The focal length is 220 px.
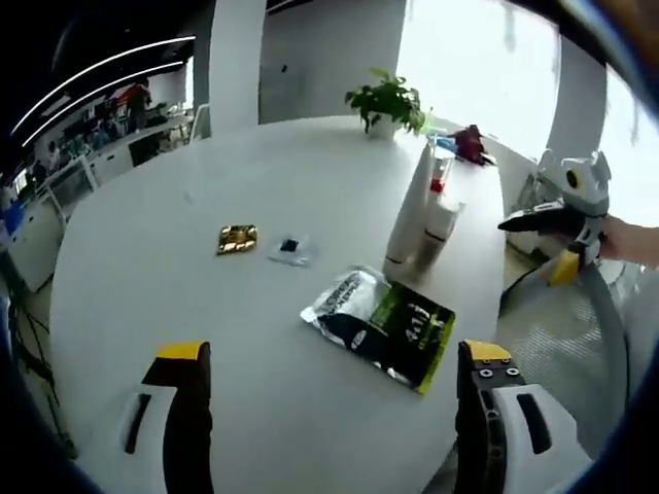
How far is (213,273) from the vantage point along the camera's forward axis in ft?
0.868

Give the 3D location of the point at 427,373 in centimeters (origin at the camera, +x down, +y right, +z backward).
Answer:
(13.4, 9.9, -18.9)

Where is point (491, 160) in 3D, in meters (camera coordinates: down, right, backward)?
(-0.568, 1.027, -1.071)

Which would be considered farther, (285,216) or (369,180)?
(369,180)

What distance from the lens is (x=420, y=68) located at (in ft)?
5.446

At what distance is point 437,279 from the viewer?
0.293 meters

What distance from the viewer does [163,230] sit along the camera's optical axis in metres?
0.318

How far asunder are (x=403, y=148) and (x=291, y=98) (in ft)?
8.703

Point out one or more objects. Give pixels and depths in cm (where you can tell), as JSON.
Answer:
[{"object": "tiny clear packet", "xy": [289, 247]}, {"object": "potted plant", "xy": [384, 101], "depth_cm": 78.8}, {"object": "small gold packet", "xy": [237, 239], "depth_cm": 31.5}]

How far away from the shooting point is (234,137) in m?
0.802

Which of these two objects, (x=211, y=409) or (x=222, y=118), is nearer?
(x=211, y=409)

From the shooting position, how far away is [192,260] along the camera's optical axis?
0.902ft

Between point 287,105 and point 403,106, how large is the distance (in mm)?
2646

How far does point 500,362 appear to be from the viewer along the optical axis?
0.222 ft

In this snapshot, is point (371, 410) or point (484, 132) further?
point (484, 132)

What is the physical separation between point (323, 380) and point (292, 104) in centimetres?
338.7

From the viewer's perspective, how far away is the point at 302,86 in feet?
8.042

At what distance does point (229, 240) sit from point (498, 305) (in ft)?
1.427
